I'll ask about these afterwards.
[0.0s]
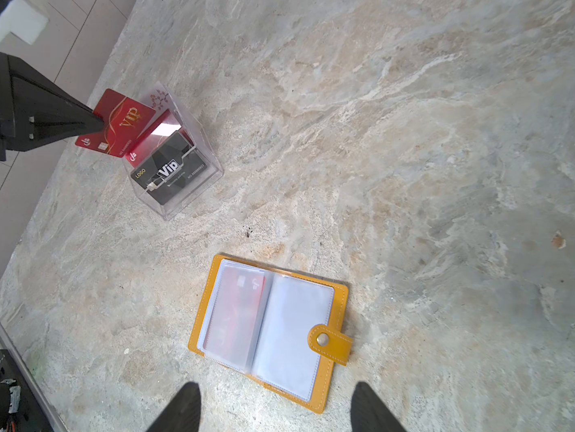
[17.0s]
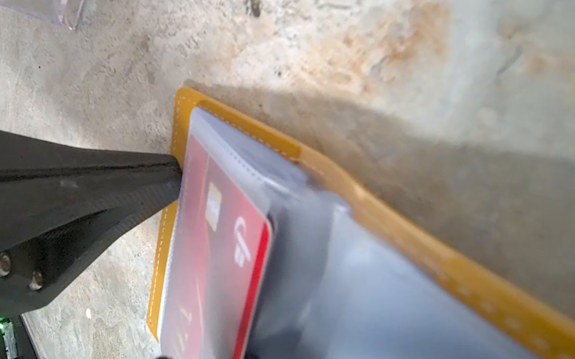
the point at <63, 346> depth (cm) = 28
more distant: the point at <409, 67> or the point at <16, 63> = point at <16, 63>
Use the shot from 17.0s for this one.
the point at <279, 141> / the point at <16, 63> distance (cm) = 28
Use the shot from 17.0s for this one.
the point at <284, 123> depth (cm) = 11
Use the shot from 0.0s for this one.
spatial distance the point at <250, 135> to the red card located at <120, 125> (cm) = 15
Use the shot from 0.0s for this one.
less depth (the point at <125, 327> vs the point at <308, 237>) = point at <308, 237>
